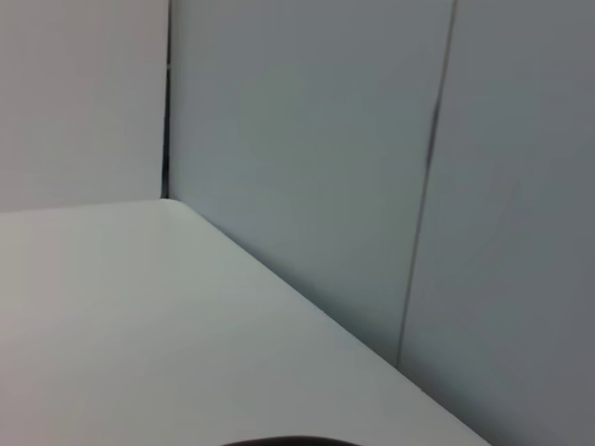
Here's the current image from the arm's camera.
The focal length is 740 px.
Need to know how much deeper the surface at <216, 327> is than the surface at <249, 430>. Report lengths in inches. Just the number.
5
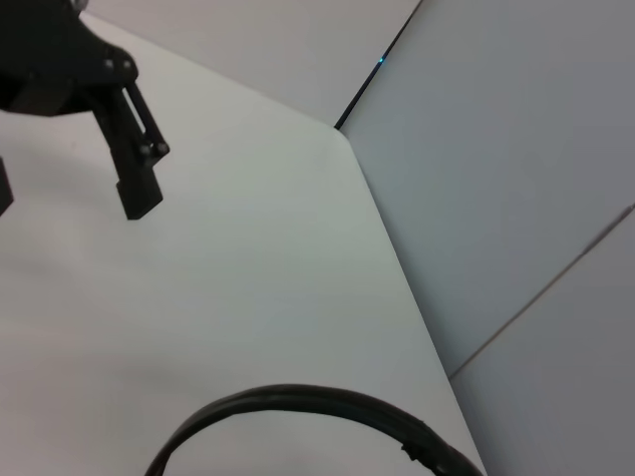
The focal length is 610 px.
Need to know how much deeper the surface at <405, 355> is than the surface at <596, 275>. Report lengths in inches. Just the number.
3
